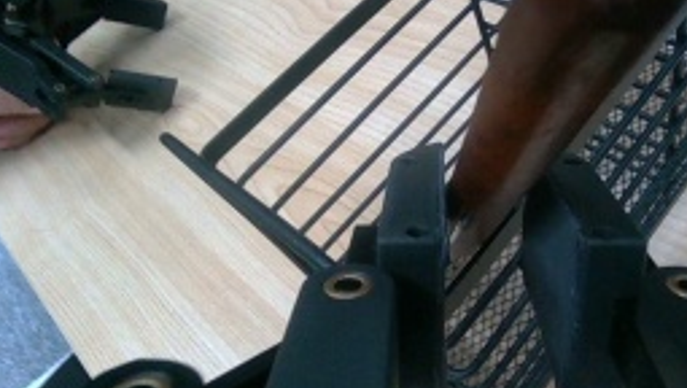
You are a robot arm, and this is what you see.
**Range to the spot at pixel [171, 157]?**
37.5 centimeters

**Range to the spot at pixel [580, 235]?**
7.1 centimeters

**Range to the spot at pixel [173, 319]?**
30.5 centimeters

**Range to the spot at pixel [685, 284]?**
6.8 centimeters

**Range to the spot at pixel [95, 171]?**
39.5 centimeters

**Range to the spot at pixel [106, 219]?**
36.5 centimeters

